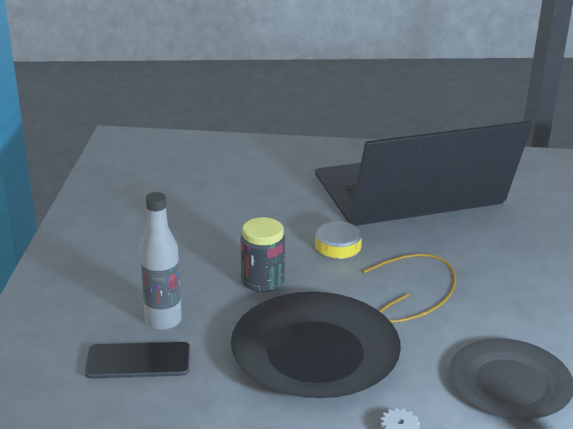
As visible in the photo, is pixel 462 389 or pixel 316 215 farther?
pixel 316 215

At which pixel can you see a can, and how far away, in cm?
(338,240), 174.0 cm

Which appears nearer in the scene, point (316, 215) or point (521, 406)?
point (521, 406)

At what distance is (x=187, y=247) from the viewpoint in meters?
1.777

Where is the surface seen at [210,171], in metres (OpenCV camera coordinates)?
(-0.160, -0.091, 2.031)

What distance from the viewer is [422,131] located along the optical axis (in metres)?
4.244

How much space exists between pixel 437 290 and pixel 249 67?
3320mm

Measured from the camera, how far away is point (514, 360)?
1.507m

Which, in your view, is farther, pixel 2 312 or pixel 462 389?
pixel 2 312

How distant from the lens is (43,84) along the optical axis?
4.630 m

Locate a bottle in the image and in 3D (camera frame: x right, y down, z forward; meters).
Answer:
[160,267], at (-0.197, 0.083, 1.506)

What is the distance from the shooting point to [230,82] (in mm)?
4679

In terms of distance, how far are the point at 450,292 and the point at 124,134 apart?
34.69 inches

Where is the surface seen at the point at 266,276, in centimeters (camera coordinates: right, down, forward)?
(-3.3, 10.5, 163.7)

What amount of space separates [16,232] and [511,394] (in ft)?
4.661

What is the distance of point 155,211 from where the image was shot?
4.822 ft

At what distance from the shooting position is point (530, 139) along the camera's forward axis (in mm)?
2592

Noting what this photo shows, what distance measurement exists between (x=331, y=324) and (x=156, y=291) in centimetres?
28.9

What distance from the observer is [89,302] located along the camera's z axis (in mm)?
1628
